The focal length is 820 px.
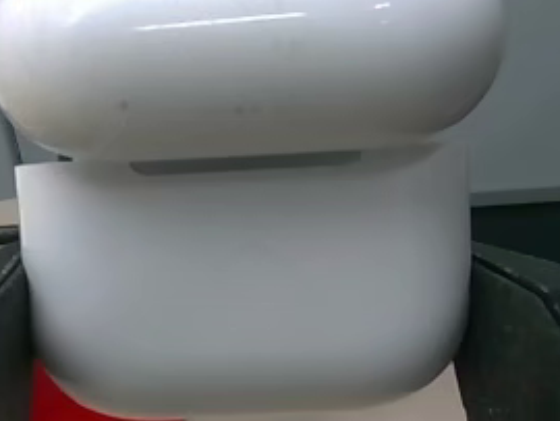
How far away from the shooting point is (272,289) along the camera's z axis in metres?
0.086

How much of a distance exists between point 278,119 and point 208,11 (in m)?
0.012

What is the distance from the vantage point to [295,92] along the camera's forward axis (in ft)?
0.248

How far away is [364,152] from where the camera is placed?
8.5 cm

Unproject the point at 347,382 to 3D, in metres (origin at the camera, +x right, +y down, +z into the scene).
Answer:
(0.007, 0.018, 0.088)

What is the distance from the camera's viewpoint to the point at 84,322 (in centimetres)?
8.4

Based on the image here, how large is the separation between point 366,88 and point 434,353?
30 millimetres

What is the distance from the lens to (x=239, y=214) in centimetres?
8.5

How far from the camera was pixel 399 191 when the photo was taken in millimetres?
86

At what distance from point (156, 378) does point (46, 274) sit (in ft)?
0.053

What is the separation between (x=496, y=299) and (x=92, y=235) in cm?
4.1

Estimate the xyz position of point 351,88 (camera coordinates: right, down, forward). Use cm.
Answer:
(0.6, -1.1, 7.6)

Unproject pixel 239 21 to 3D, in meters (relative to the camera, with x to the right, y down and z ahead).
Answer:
(-0.004, -0.017, 0.073)

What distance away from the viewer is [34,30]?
0.234 ft

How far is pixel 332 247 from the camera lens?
3.40 inches

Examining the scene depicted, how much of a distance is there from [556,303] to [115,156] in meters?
0.043

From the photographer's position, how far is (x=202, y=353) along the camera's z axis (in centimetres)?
8.6
